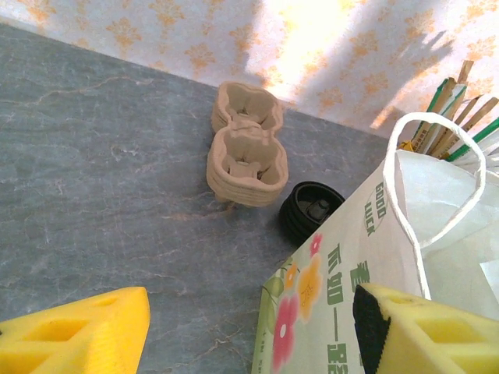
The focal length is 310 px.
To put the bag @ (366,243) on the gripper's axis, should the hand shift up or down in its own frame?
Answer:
down
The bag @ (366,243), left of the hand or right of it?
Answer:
right
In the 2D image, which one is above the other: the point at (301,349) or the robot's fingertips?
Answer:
the robot's fingertips
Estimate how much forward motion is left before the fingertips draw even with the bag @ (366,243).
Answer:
around 9.0 cm
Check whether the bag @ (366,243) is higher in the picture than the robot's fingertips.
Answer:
yes
